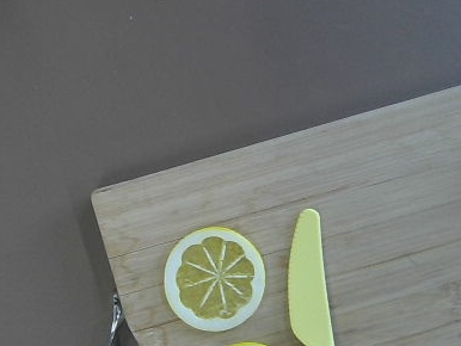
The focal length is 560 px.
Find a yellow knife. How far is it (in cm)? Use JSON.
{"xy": [308, 302], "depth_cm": 31.6}
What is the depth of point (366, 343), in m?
0.320
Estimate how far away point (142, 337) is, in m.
0.319
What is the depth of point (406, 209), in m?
0.323
